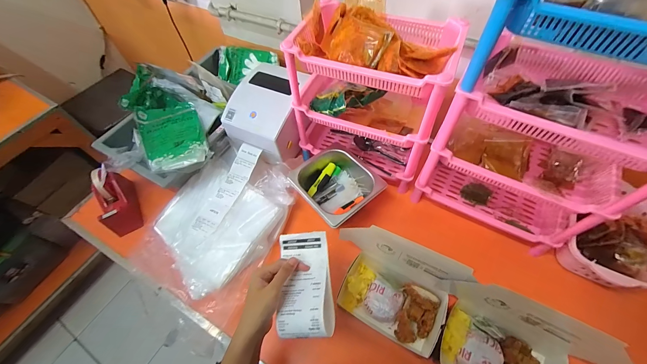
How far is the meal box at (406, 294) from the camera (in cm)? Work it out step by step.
Edges: (339, 236), (448, 299)
Real span ≈ 23.6 cm
Span in the image = √((448 − 339)² + (299 − 236)²) = 126 px
Focal length ≈ 270 px
Distance = focal length × real span ÷ span in the image = 270 × 23.6 ÷ 126 = 50.6 cm
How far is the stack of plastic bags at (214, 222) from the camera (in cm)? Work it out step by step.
Edges: (271, 165), (167, 285)
Real span ≈ 38.3 cm
Span in the image = √((271 − 167)² + (285 − 165)²) = 159 px
Distance = focal length × real span ÷ span in the image = 270 × 38.3 ÷ 159 = 65.0 cm
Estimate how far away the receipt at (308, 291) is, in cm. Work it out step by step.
Edges: (301, 233), (306, 338)
Real span ≈ 16.6 cm
Span in the image = √((306 − 301)² + (338 − 233)²) = 105 px
Distance = focal length × real span ÷ span in the image = 270 × 16.6 ÷ 105 = 42.7 cm
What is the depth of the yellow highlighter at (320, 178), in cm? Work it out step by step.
Edges: (334, 163), (308, 195)
Real span ≈ 10.2 cm
Span in the image = √((334 − 308)² + (195 − 163)²) = 41 px
Distance = focal length × real span ÷ span in the image = 270 × 10.2 ÷ 41 = 67.2 cm
